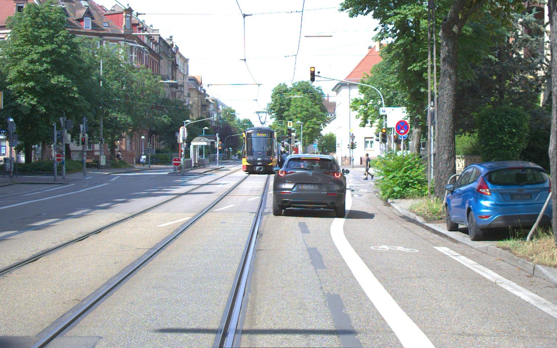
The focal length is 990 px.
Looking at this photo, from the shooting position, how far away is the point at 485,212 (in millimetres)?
18350

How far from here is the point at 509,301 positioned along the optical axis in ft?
36.0

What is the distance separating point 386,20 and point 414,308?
99.8 ft

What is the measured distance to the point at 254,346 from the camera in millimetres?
7874

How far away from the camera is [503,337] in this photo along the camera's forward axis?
8645 millimetres

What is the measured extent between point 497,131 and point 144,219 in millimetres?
18248

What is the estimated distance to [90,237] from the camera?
58.9 ft

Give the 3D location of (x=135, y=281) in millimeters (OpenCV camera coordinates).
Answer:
(-1674, 1304, 11799)

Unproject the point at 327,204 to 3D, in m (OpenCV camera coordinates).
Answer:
(1.21, 0.81, 23.54)

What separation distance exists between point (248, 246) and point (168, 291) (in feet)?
17.1

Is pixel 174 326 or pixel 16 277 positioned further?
pixel 16 277

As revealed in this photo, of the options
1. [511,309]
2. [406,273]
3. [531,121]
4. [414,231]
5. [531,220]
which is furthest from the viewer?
[531,121]

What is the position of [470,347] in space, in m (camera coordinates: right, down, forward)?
(1.56, 1.42, 7.99)

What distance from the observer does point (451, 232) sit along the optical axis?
21063mm

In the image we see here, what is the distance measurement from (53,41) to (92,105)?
5706 millimetres

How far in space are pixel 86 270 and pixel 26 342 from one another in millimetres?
4862

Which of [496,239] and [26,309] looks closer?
[26,309]

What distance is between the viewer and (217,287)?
11.3 meters

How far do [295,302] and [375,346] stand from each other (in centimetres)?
245

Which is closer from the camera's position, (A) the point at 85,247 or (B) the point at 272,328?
(B) the point at 272,328

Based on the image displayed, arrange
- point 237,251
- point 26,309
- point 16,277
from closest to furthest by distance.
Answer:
point 26,309 < point 16,277 < point 237,251

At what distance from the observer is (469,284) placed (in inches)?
483

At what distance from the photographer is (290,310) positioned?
9775mm
